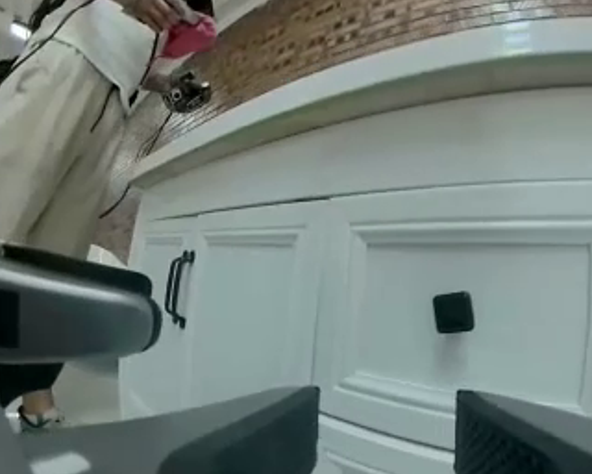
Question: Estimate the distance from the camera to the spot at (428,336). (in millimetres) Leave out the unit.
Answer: 195

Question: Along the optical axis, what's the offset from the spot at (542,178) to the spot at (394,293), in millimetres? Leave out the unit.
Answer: 71

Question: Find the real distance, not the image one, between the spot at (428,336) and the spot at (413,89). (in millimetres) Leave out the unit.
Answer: 220

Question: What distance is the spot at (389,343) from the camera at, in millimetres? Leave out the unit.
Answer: 216

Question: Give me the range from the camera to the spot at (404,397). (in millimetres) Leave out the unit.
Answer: 194

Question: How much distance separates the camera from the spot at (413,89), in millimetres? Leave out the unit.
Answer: 226

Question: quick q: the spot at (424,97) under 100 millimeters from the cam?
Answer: no

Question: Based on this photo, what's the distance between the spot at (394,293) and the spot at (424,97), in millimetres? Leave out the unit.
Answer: 185

